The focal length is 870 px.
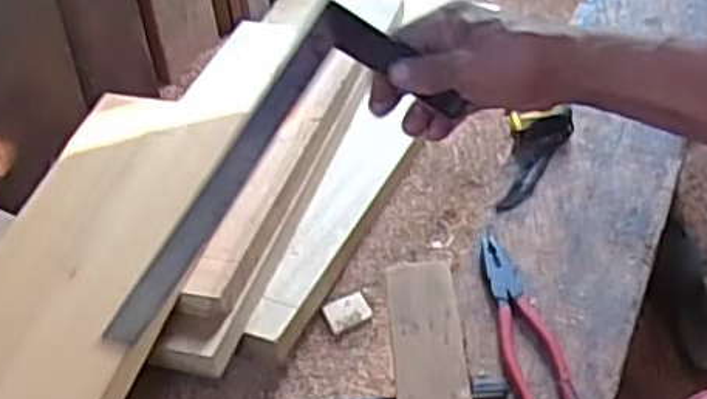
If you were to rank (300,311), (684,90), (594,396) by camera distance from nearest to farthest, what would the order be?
1. (684,90)
2. (594,396)
3. (300,311)

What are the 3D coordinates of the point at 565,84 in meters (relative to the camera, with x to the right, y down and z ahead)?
(0.131, -0.071, 0.533)

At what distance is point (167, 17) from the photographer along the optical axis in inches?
49.52

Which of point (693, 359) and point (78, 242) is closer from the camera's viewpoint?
point (78, 242)

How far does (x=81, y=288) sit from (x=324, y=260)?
0.280 metres

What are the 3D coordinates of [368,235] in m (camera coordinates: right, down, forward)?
(0.019, 0.044, 1.057)

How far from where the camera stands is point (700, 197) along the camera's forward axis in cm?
155.9

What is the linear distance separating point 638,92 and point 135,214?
1.912 ft

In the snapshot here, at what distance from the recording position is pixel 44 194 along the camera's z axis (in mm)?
967

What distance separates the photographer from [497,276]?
2.785 feet

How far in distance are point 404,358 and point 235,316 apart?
22.3cm

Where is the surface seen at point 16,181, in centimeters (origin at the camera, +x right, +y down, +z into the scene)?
(-41.3, -2.2, 107.9)

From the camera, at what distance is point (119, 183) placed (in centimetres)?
96.8

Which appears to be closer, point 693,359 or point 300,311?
point 300,311

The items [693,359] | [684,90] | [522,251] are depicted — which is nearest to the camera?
[684,90]

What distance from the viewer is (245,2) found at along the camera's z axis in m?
1.296

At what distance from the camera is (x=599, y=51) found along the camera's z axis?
1.696 ft

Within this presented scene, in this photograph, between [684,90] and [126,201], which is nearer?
[684,90]

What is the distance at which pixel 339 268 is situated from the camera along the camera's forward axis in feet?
3.359

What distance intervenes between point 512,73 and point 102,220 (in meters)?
0.537

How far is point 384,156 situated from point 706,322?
0.706 metres

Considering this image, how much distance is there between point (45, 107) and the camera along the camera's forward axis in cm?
107.1

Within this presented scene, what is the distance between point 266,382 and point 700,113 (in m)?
0.595
